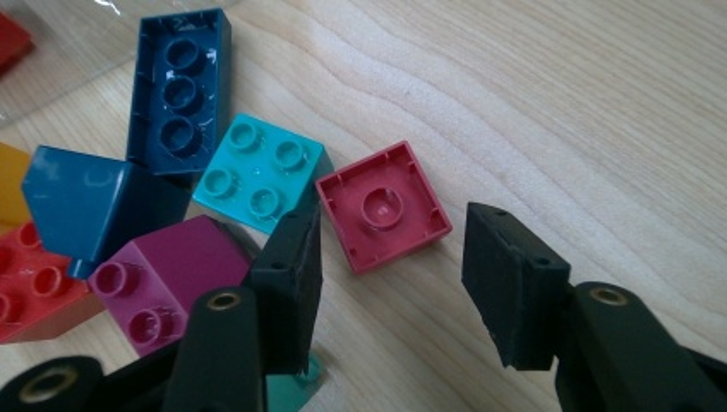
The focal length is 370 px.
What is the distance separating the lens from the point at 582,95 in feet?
0.423

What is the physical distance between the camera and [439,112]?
0.132 metres

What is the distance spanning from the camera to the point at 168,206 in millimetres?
122

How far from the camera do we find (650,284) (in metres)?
0.112

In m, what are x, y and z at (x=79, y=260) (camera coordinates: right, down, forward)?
(-0.076, 0.014, 0.099)

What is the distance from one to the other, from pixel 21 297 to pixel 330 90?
11.7 cm

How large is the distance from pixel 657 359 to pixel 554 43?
11.9 cm

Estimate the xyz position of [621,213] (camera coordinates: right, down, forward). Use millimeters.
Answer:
(83, 3, 118)

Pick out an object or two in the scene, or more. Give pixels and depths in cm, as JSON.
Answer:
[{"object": "small brick", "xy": [383, 206], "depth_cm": 11.6}]

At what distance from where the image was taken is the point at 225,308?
0.064 m

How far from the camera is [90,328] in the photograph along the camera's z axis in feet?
0.408

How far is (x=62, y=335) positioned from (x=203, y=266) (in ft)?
0.214

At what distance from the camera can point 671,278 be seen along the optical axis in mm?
112

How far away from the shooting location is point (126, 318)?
9.4cm

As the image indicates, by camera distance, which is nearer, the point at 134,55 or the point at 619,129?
the point at 619,129

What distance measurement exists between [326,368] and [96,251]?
0.072m

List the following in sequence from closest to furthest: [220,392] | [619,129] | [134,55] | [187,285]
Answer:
[220,392]
[187,285]
[619,129]
[134,55]

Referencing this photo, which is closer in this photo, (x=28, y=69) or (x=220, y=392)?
(x=220, y=392)
